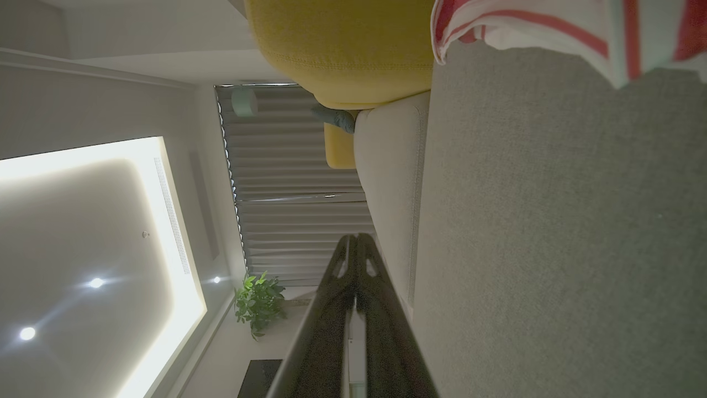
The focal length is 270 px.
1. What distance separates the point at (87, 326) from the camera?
204 centimetres
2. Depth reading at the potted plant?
351 centimetres
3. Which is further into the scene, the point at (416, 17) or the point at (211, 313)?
the point at (211, 313)
